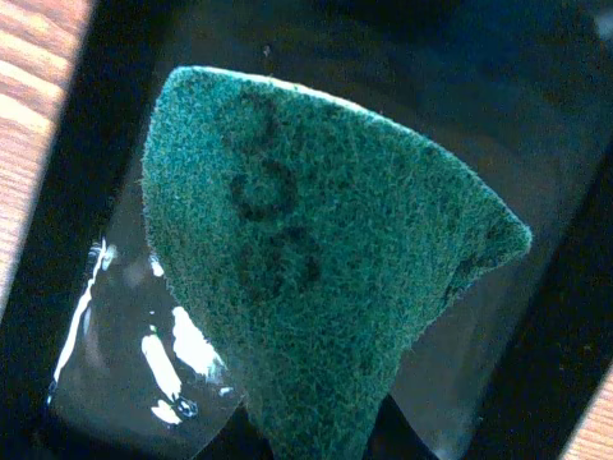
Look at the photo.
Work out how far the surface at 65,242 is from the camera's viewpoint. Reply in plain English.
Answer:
From the viewpoint of this photo, the surface at 65,242 is 5.4 inches away.
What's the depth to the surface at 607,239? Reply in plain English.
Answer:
From the viewpoint of this photo, the surface at 607,239 is 6.0 inches away.
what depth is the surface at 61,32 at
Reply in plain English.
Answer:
Along the camera's viewing axis, the surface at 61,32 is 5.7 inches out.
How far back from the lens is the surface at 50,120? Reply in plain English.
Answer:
The camera is separated from the surface at 50,120 by 5.9 inches.
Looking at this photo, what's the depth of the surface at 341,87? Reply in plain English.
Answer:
The z-distance from the camera to the surface at 341,87 is 6.0 inches.
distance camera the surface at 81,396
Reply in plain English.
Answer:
Seen from the camera, the surface at 81,396 lies at a depth of 6.6 inches.
